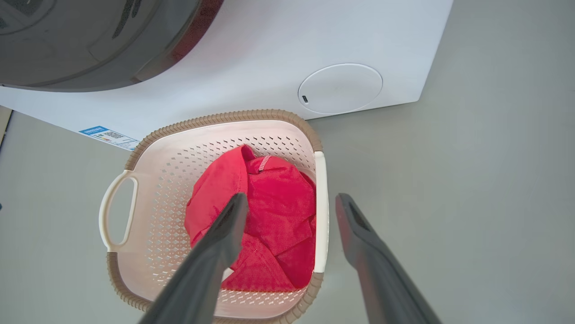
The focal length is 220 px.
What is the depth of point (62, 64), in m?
0.163
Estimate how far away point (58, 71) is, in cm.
17.0
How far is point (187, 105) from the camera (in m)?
0.296
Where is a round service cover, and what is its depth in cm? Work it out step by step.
Pixel: (339, 87)
Edges: (298, 95), (382, 82)
Size in the image = √((382 − 298)² + (95 − 82)²) = 85 px
Real size ≈ 10.0 cm
Distance from the camera = focal length × real size / size in the image = 220 × 10.0 / 85 = 25.9 cm
